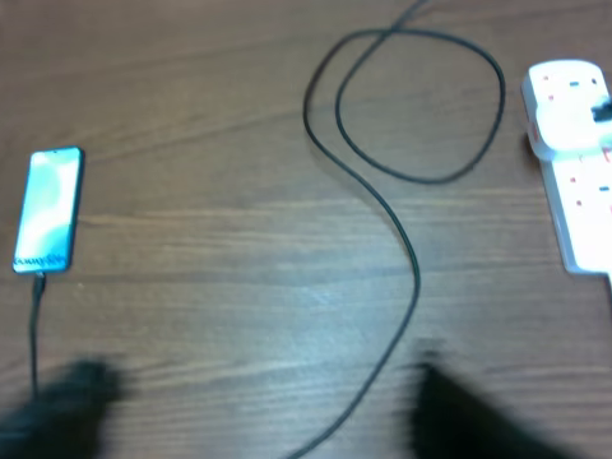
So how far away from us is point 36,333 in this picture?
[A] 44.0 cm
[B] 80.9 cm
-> A
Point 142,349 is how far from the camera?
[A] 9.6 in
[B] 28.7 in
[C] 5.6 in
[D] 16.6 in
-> D
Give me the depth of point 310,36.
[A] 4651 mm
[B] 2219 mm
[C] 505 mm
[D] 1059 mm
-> C
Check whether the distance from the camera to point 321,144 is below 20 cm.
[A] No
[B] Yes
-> A
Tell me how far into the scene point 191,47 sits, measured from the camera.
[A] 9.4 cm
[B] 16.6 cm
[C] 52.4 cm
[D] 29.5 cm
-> C
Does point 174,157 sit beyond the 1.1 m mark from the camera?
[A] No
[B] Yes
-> A
